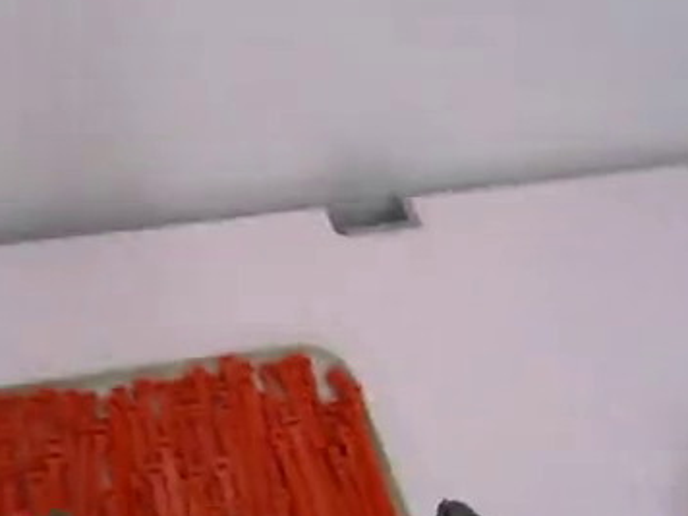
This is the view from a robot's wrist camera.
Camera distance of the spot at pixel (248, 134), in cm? That's 50.7 cm.
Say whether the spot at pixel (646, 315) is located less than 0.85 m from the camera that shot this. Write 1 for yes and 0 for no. 1
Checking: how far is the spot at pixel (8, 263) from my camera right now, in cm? About 46.0 cm from the camera.
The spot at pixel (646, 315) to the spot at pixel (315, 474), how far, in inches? ~10.7 in
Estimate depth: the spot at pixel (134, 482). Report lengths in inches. I'd estimate 14.4 in.
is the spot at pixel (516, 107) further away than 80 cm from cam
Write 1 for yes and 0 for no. 0
